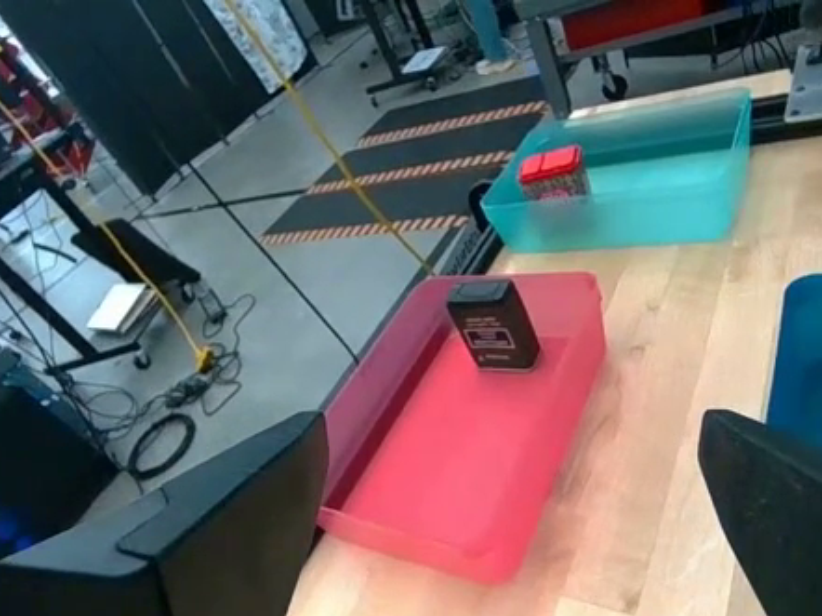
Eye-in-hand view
- To get my fingers lined up with the pink tray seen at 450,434, which way and how far do I move sideways, in millimeters? No need to be exact. Say it as you would aloud.
- left by fourteen millimetres
- How far in the gripper's pointing direction does the black box seen at 488,309 lie beyond the fingertips, in millimeters? No need to be exact. Say it as you would aloud.
- three hundred eighty-two millimetres
- how far till the fingertips are even with the pink tray
Use millimeters. No need to be exact. Say it as you would aloud.
- three hundred fifty-nine millimetres
